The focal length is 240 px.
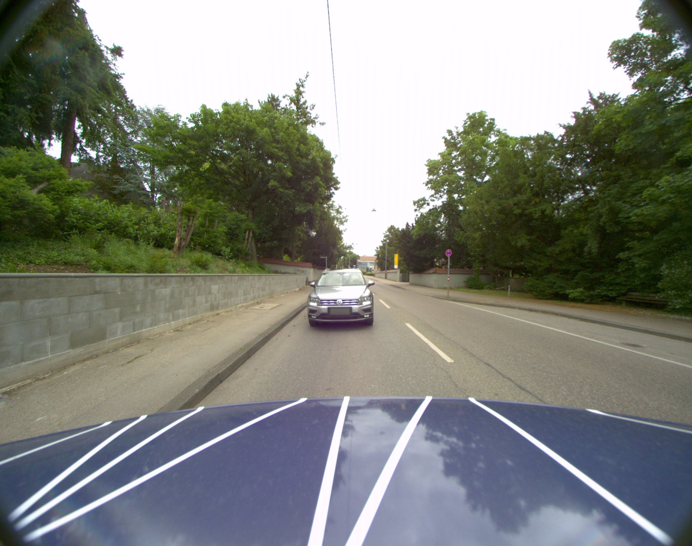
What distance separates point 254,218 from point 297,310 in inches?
549

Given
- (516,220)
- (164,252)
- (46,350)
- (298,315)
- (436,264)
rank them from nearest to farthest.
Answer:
1. (46,350)
2. (298,315)
3. (164,252)
4. (516,220)
5. (436,264)

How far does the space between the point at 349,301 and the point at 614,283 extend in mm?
13729

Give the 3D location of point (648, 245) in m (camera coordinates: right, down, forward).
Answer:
(11.56, -1.15, 9.34)

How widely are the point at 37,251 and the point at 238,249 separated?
8.52 metres

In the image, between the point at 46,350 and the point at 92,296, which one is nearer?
the point at 46,350

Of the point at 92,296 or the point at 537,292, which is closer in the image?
the point at 92,296

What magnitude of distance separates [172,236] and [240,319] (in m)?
5.44

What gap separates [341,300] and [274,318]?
2.91 metres

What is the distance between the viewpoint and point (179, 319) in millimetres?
5625

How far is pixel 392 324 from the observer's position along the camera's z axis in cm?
750

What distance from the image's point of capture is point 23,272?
439 cm

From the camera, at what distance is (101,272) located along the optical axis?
524 cm

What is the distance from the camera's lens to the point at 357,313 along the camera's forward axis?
6.17m

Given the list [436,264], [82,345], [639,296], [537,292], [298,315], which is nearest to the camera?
[82,345]

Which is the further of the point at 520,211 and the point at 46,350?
the point at 520,211

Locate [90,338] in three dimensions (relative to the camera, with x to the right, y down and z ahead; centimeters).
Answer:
(-389, 94, 368)

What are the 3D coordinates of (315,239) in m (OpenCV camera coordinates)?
(-3.43, -3.96, 26.48)

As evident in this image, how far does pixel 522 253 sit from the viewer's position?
16818 millimetres

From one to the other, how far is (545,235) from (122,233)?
794 inches

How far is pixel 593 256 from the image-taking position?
42.9ft

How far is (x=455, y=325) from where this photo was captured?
7.48 m

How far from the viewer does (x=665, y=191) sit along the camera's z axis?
668cm
